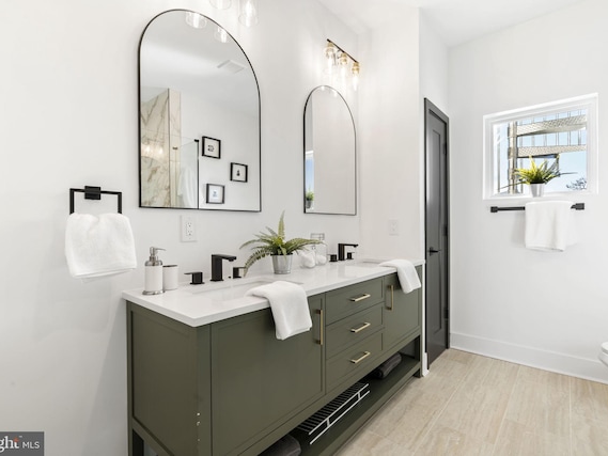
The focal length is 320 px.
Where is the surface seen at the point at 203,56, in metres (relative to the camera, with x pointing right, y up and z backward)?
(-0.50, 0.86, -1.61)

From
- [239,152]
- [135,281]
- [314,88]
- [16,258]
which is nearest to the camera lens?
[16,258]

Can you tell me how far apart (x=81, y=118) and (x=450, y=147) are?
2.78 m

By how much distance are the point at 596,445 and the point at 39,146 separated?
2.81 meters

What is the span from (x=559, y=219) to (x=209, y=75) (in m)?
2.51

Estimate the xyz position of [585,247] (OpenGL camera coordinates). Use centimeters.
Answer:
(207, -14, -230)

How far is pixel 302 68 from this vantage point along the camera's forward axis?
2.20 meters

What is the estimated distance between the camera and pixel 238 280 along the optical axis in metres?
1.64

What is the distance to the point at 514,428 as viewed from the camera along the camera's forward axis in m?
1.74

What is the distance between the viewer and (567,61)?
2.37 m

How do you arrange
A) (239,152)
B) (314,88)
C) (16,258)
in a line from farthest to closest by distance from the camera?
(314,88) → (239,152) → (16,258)

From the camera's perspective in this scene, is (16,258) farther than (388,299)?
No

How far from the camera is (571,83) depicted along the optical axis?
2.35m

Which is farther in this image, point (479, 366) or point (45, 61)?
point (479, 366)

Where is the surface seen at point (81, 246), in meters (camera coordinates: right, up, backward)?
(-0.73, -0.06, -1.07)

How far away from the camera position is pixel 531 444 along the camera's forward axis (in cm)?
161

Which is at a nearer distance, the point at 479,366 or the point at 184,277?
the point at 184,277

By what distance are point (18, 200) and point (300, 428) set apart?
153 cm

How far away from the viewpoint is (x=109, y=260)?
1.11 m

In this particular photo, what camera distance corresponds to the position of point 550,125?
8.37ft

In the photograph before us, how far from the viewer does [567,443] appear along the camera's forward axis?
63.1 inches

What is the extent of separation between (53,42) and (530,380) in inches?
130

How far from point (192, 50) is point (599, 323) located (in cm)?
317
